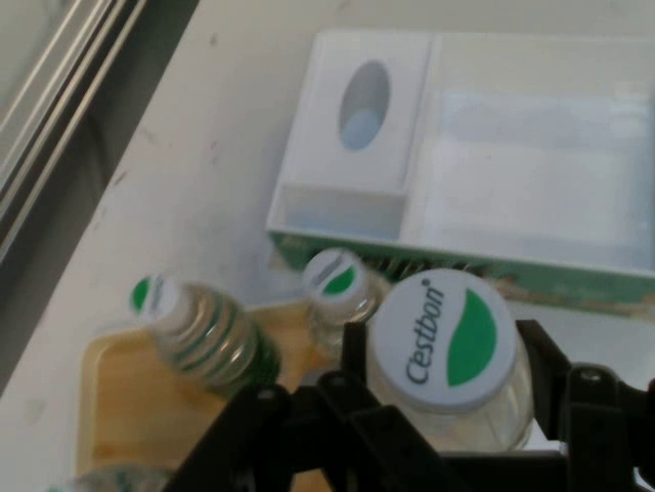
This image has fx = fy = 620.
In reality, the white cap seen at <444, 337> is 3.7 centimetres wide.
